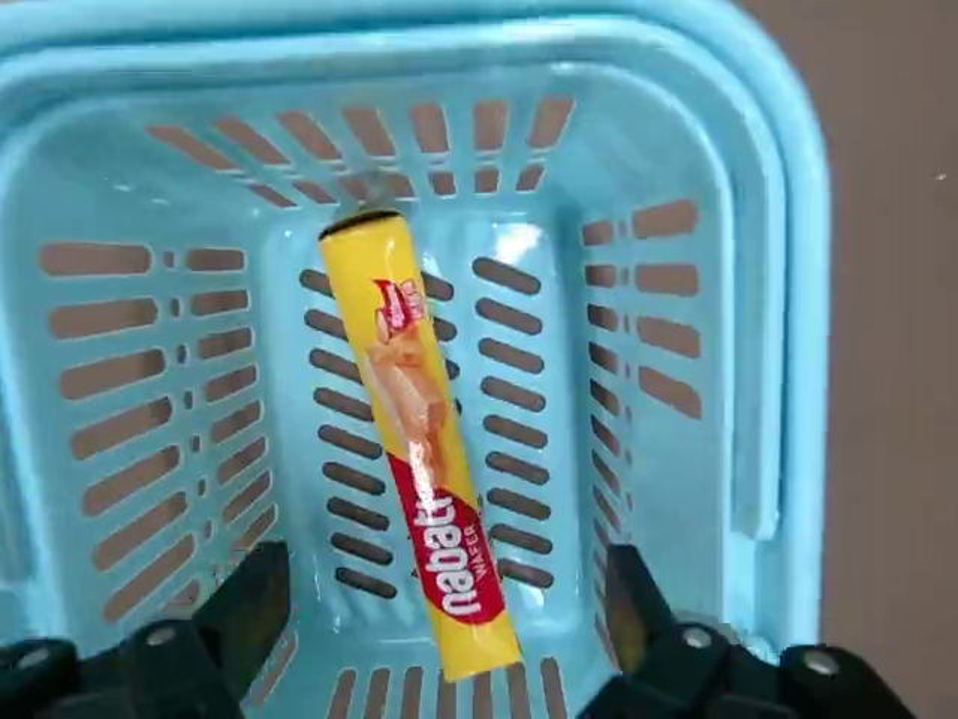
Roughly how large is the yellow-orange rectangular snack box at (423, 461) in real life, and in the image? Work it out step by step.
Actual size ≈ 19.7 cm
Endpoints: (359, 217), (478, 671)
Size in the image = sqrt((478 - 359)^2 + (671 - 217)^2) = 469 px
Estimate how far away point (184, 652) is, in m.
0.094
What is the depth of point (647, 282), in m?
0.208
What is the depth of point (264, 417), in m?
0.307
